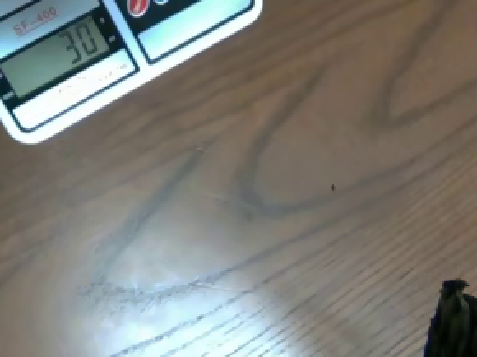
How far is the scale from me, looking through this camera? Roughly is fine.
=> Close to 268 mm.
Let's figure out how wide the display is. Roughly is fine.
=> Probably around 19 mm.
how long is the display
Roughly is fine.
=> Roughly 52 mm.
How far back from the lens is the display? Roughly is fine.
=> Roughly 270 mm.
